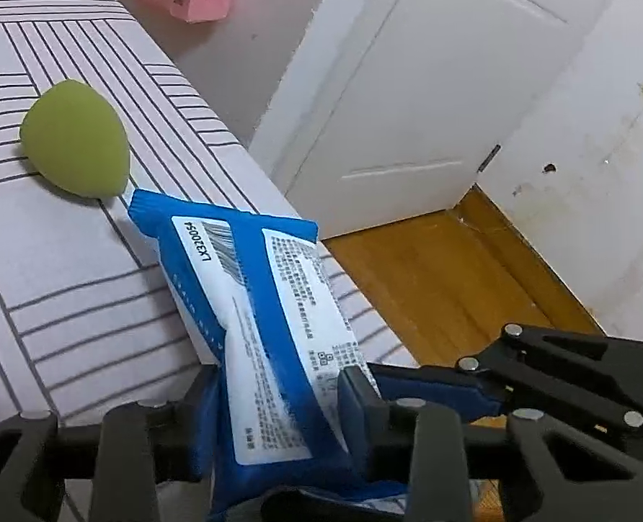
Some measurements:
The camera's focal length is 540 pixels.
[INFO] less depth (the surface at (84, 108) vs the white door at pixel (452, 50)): surface at (84, 108)
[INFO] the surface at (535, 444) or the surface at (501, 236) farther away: surface at (501, 236)
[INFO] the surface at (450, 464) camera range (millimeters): 82
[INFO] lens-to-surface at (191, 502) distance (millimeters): 146
